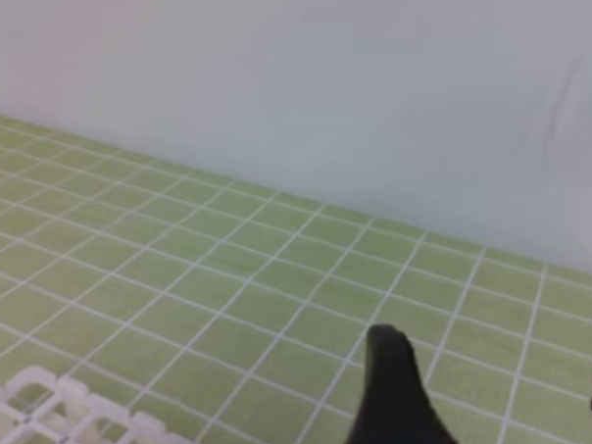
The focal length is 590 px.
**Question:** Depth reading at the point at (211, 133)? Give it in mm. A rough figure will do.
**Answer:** 591

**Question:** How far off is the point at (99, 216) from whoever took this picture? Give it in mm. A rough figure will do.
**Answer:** 521

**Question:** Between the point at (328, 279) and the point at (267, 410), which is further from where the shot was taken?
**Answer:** point at (328, 279)

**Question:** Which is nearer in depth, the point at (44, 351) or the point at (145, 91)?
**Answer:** point at (44, 351)

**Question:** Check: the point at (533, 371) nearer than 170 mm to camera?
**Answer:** No.

